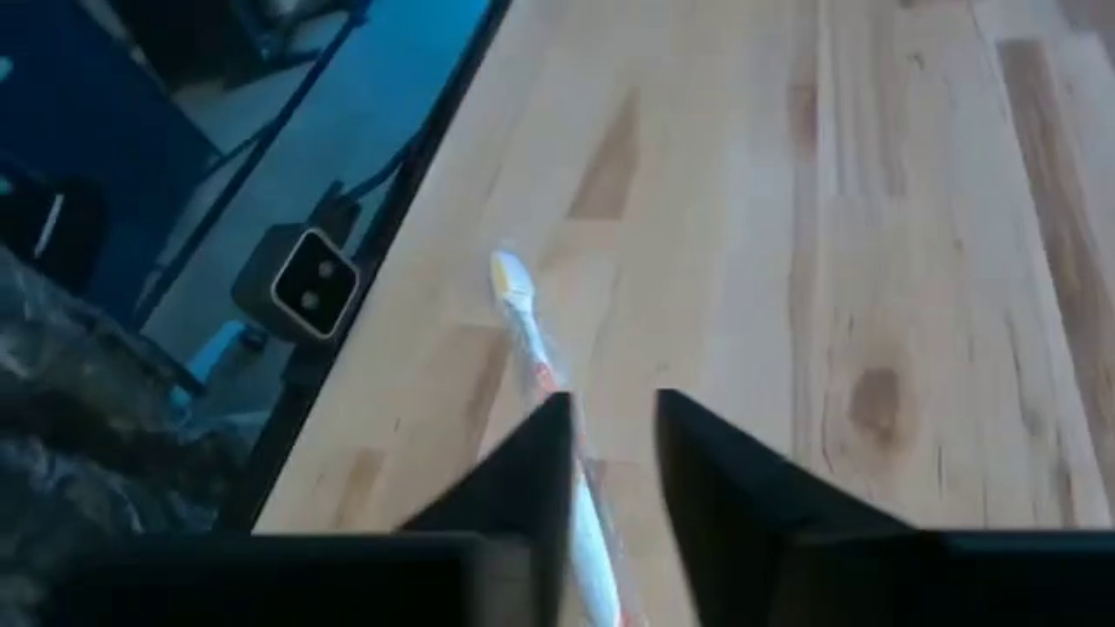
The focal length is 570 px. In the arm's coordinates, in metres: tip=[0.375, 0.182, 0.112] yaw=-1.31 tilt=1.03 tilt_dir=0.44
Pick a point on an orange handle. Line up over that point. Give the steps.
Orange handle: pixel (521, 314)
Where the gripper would land: (693, 557)
Gap right in the image ≈ -0.067 m
Gap up in the image ≈ 0.113 m
Image right, in the arm's axes = (cos(yaw), sin(yaw)) = (cos(-1.31), sin(-1.31)) = (0.258, -0.966)
Image up, in the arm's axes = (-sin(yaw), cos(yaw)) = (0.966, 0.258)
Move = gap right × image right + gap up × image up = -0.067 × (0.258, -0.966) + 0.113 × (0.966, 0.258) = (0.092, 0.094) m
New position = tip + move = (0.375, 0.182) + (0.092, 0.094) = (0.467, 0.276) m
Distance to move = √(0.092² + 0.094²) = 0.132 m
Already lined up (within 0.02 m)? 0.132 ≥ 0.02, so no
